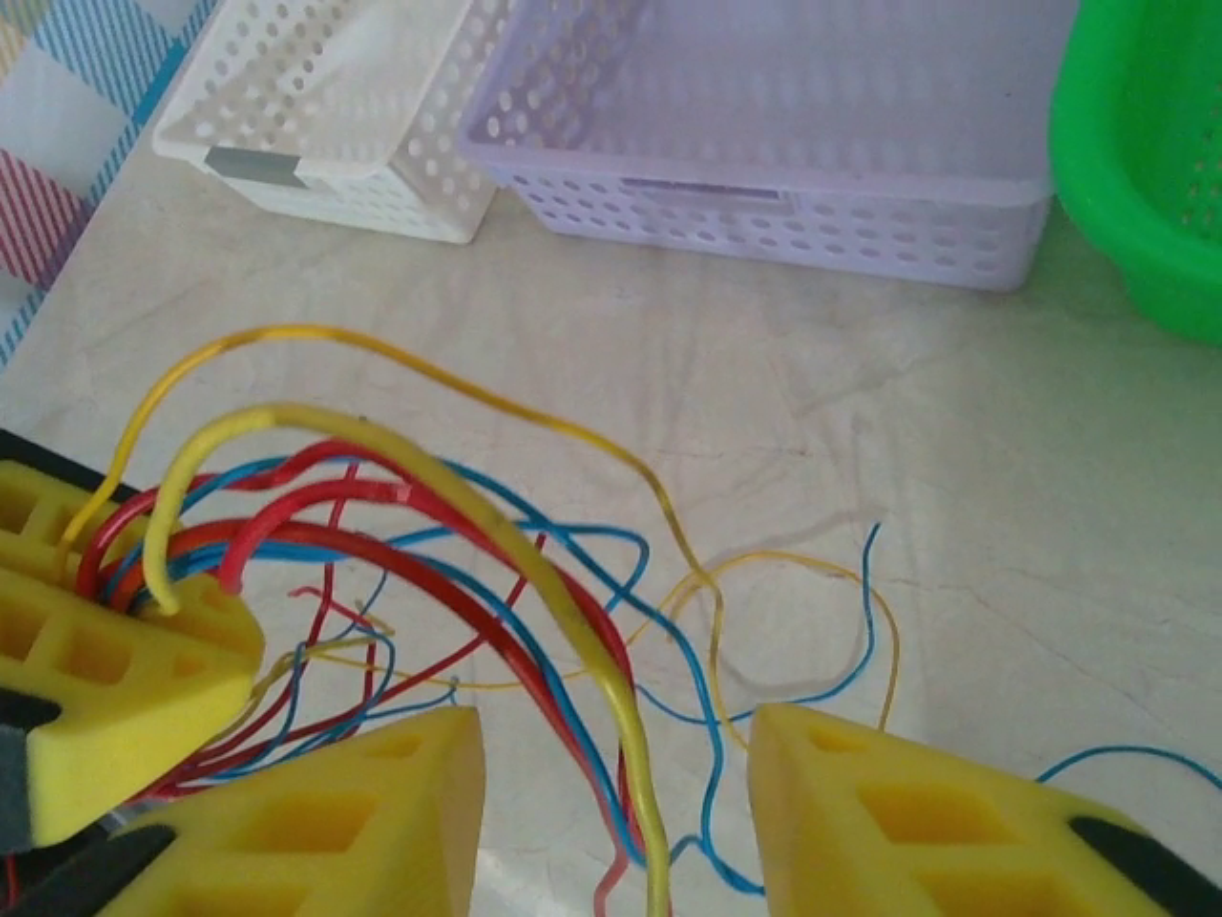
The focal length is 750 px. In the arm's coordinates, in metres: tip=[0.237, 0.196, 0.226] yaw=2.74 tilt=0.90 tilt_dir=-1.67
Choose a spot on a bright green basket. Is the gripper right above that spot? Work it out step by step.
Bright green basket: pixel (1138, 94)
Spot straight below the gripper: (819, 758)
Offset right in the image ≈ 0.136 m
Offset up in the image ≈ 0.203 m
Image right, in the arm's axes = (cos(yaw), sin(yaw)) = (cos(2.74), sin(2.74)) = (-0.920, 0.391)
Image up, in the arm's axes = (-sin(yaw), cos(yaw)) = (-0.391, -0.920)
Move = offset right · image right + offset up · image up = 0.136 · (-0.920, 0.391) + 0.203 · (-0.391, -0.920) = (-0.204, -0.134) m
Goal = tip + move = (0.237, 0.196) + (-0.204, -0.134) = (0.033, 0.062) m
Distance to move = √((-0.204)² + (-0.134)²) = 0.244 m
Lined up (within 0.02 m)? 0.244 ≥ 0.02, so no
